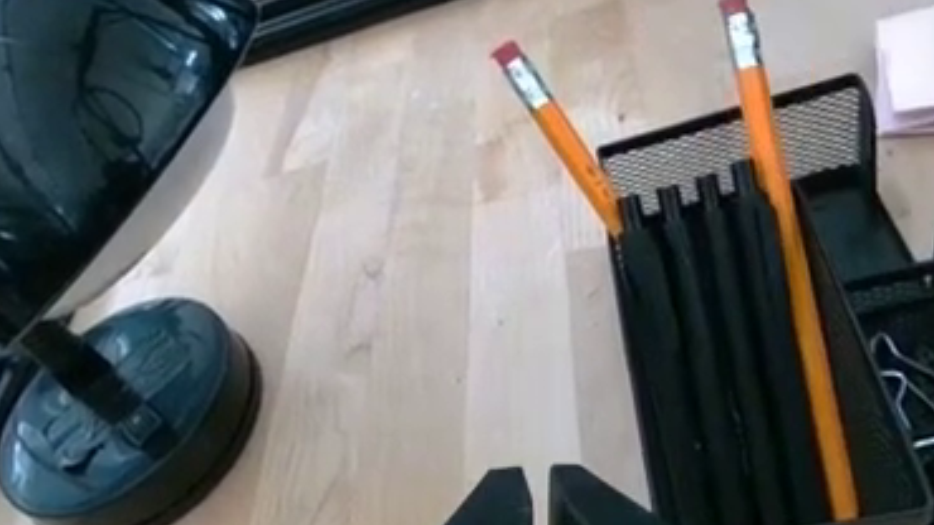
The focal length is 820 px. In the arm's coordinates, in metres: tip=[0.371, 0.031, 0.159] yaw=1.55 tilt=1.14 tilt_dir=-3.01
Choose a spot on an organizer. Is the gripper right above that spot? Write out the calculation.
Organizer: at (887, 294)
Spot straight below the gripper: below the image
Offset right in the image: about 0.103 m
Offset up in the image: about 0.150 m
Image right, in the arm's axes = (cos(yaw), sin(yaw)) = (cos(1.55), sin(1.55)) = (0.021, 1.000)
Image up, in the arm's axes = (-sin(yaw), cos(yaw)) = (-1.000, 0.021)
Move = offset right * image right + offset up * image up = 0.103 * (0.021, 1.000) + 0.150 * (-1.000, 0.021) = (-0.148, 0.106) m
Goal = tip + move = (0.371, 0.031) + (-0.148, 0.106) = (0.223, 0.137) m
Distance to move = sqrt((-0.148)^2 + 0.106^2) = 0.182 m
Lined up (within 0.02 m)? 0.182 >= 0.02, so no
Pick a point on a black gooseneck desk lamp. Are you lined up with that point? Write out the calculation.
Black gooseneck desk lamp: at (11, 46)
Spot straight below the gripper: below the image
Offset right in the image: about -0.117 m
Offset up in the image: about 0.135 m
Image right, in the arm's axes = (cos(yaw), sin(yaw)) = (cos(1.55), sin(1.55)) = (0.021, 1.000)
Image up, in the arm's axes = (-sin(yaw), cos(yaw)) = (-1.000, 0.021)
Move = offset right * image right + offset up * image up = -0.117 * (0.021, 1.000) + 0.135 * (-1.000, 0.021) = (-0.137, -0.114) m
Goal = tip + move = (0.371, 0.031) + (-0.137, -0.114) = (0.234, -0.083) m
Distance to move = sqrt((-0.137)^2 + (-0.114)^2) = 0.178 m
Lined up (within 0.02 m)? 0.178 >= 0.02, so no
